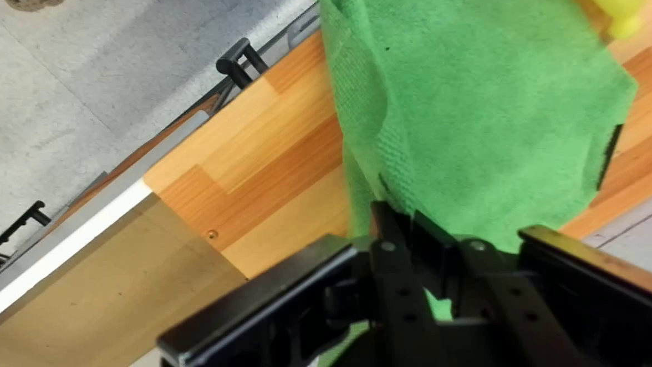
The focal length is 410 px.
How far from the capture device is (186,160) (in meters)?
0.266

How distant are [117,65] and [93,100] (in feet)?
0.281

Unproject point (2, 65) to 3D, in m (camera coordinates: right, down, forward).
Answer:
(-0.585, -0.214, 0.750)

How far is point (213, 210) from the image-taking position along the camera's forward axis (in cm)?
28.2

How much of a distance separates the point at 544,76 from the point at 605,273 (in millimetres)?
172

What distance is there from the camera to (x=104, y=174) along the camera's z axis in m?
0.822

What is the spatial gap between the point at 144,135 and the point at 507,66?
29.19 inches

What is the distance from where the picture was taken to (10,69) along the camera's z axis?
0.754 metres

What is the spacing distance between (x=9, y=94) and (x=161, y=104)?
273 millimetres

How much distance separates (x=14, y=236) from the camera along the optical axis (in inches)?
33.54

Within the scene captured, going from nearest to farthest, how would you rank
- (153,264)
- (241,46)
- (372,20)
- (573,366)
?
(573,366) < (372,20) < (153,264) < (241,46)

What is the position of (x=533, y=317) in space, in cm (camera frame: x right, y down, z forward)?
(4.6, 3.0, 9.0)

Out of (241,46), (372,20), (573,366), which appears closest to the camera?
(573,366)

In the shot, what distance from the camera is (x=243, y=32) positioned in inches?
29.35

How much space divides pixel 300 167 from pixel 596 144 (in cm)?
19.6

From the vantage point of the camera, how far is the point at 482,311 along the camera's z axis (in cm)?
10.7

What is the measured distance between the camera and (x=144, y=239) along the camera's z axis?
1.220 feet

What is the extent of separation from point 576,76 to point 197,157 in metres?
0.242

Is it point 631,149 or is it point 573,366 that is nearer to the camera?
point 573,366

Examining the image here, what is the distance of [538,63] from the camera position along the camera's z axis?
23.9 centimetres

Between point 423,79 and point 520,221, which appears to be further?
point 520,221

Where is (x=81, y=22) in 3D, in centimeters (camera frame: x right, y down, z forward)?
(-43.0, -28.4, 72.8)

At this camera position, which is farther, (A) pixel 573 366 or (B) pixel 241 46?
(B) pixel 241 46
